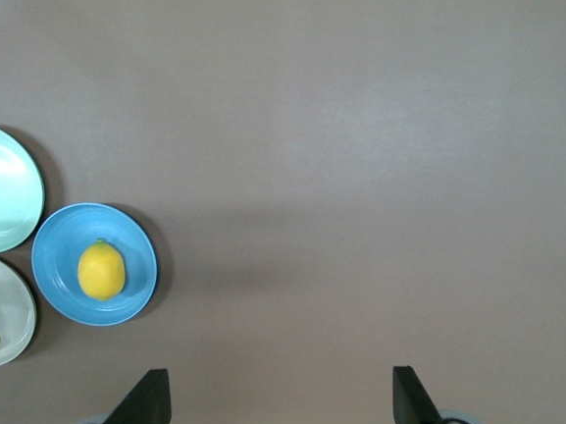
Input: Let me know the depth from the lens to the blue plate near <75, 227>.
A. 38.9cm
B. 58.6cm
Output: B.
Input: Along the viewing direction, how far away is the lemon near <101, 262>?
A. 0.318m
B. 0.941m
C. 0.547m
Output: C.
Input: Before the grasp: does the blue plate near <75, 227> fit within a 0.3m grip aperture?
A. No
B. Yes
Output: B.
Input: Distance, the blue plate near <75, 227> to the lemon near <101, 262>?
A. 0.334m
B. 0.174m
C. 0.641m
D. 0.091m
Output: D.
